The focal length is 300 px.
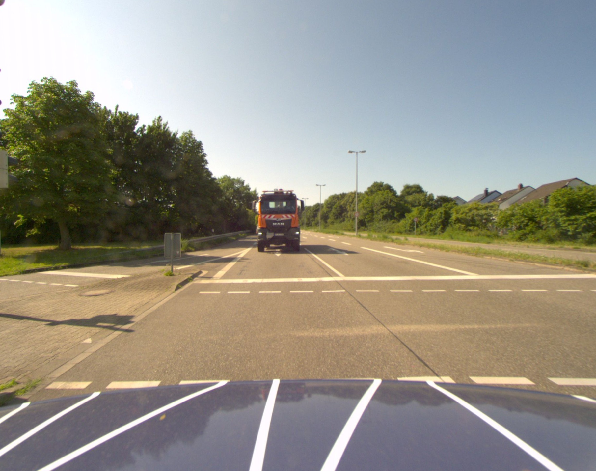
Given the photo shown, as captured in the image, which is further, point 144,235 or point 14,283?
point 144,235

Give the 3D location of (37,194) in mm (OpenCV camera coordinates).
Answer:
(-12666, -1988, 13588)

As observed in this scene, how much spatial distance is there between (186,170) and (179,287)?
24.3 m

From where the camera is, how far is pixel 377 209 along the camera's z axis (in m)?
65.4

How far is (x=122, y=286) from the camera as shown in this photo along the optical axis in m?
7.96

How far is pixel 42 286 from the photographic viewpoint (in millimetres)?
8465

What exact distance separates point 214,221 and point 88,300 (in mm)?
34811

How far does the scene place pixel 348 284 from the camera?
8.16 meters

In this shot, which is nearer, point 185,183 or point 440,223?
point 185,183

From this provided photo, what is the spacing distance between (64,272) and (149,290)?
21.9 ft

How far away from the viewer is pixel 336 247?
71.2ft

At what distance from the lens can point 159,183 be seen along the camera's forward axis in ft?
88.5

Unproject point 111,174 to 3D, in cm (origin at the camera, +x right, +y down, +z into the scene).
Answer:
(-1245, -406, 1890)

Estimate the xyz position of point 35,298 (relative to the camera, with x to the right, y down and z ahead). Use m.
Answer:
(-6.47, 1.55, 6.91)

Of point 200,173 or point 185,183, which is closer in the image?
point 185,183

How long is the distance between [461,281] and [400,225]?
159 feet

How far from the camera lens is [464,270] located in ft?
34.9

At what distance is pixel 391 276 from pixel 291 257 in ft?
21.5

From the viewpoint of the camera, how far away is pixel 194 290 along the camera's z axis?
24.8 ft

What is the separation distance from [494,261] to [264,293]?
33.3 feet

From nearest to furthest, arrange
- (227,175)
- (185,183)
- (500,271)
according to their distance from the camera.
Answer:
(500,271) → (185,183) → (227,175)

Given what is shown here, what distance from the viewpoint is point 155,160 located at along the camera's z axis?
25626 millimetres

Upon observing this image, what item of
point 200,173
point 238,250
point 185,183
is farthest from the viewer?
point 200,173
